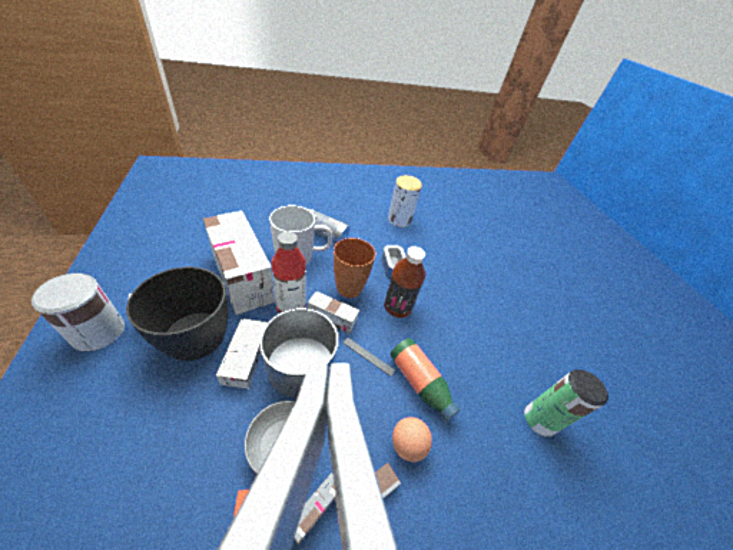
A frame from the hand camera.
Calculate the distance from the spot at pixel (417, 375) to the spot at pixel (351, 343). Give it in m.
0.14
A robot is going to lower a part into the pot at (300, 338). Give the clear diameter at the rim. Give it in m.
0.11
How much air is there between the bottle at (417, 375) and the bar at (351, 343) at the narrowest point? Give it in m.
0.01
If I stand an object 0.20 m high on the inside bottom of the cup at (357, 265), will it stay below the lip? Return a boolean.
False
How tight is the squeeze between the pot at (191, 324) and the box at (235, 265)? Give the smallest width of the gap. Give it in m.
0.01
